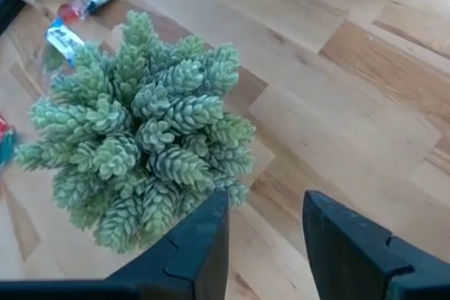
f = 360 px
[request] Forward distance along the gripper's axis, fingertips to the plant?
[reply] 0.089 m.
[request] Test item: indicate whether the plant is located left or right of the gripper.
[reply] Left.
